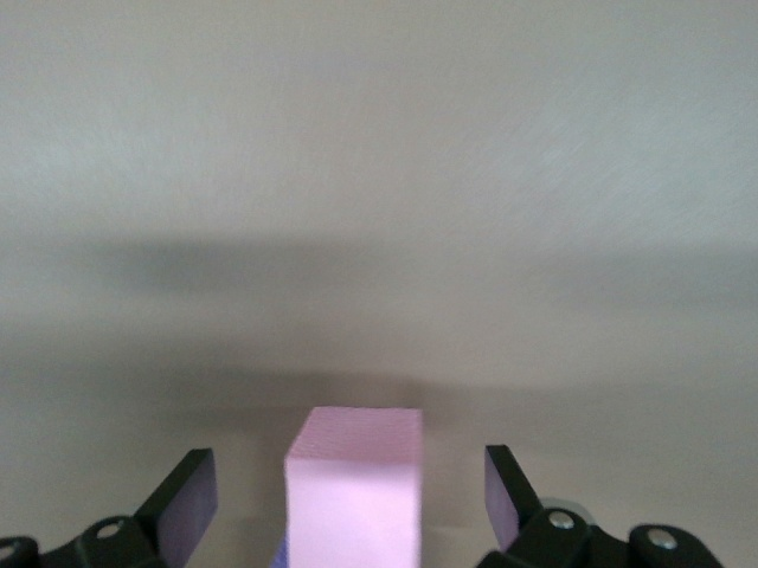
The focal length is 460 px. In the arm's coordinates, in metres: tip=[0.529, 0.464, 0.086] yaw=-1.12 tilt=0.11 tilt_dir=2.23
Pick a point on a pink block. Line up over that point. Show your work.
Pink block: at (353, 478)
Going straight down, the gripper lands at: (378, 372)
Error right in the image ≈ -0.002 m
Error up in the image ≈ -0.019 m
Image right, in the arm's axes = (cos(yaw), sin(yaw)) = (cos(-1.12), sin(-1.12)) = (0.436, -0.900)
Image up, in the arm's axes = (-sin(yaw), cos(yaw)) = (0.900, 0.436)
Move = error right * image right + error up * image up = -0.002 * (0.436, -0.900) + (-0.019) * (0.900, 0.436) = (-0.018, -0.006) m
New position = tip + move = (0.529, 0.464) + (-0.018, -0.006) = (0.511, 0.458) m
Length of the move = sqrt((-0.018)^2 + (-0.006)^2) = 0.019 m
Already lined up (within 0.02 m)? 0.019 < 0.02, so yes
